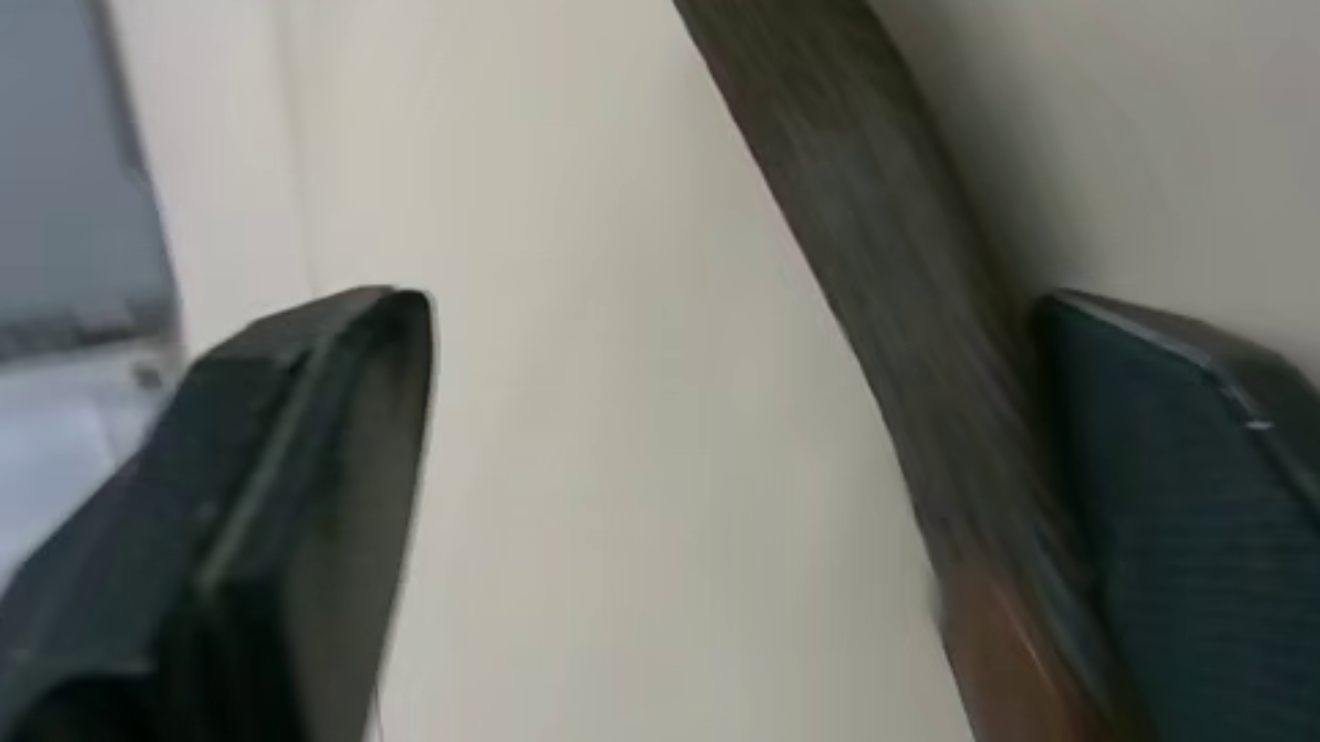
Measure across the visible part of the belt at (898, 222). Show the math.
Physical size ~ 1.4 cm
Edge pixels: (805, 261), (962, 196)
Size in pixels = sqrt((962 - 805)**2 + (261 - 196)**2) = 170 px
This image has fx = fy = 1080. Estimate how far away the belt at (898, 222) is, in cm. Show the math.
Depth = focal length * physical size / size in pixels = 1080 * 1.4 / 170 = 8.9 cm
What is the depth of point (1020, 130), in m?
0.099
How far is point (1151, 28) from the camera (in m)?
0.085
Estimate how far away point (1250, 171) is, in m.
0.082
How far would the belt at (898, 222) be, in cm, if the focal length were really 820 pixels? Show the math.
Depth = focal length * physical size / size in pixels = 820 * 1.4 / 170 = 6.8 cm
